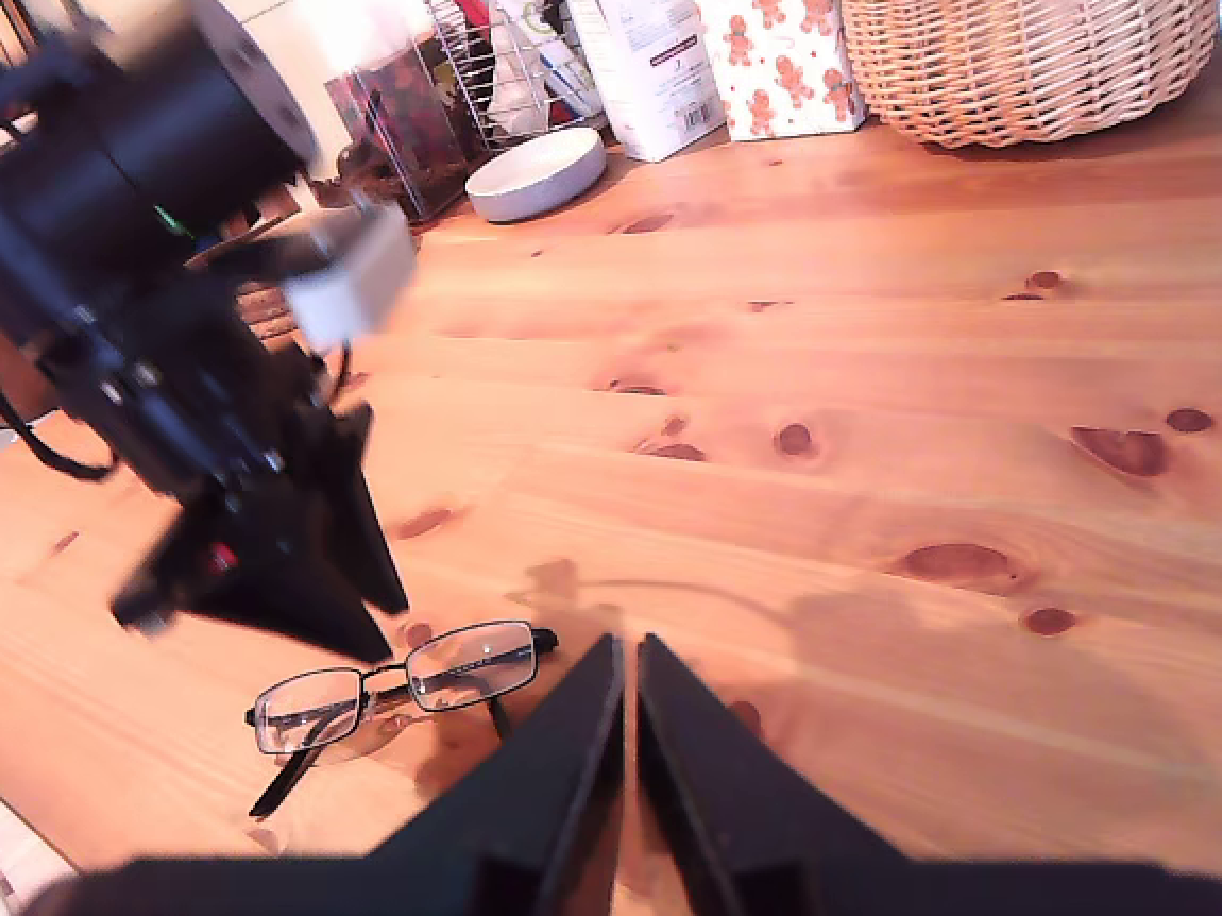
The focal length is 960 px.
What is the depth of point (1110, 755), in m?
0.267
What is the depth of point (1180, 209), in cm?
48.1
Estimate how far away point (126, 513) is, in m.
0.632
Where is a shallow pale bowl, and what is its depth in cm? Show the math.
Pixel: (538, 171)
Endpoints: (474, 208), (601, 144)
Size in the image = sqrt((601 - 474)**2 + (208 - 144)**2) = 142 px
Actual size ~ 12.3 cm
Depth = focal length * actual size / size in the image = 960 * 12.3 / 142 = 83.2 cm
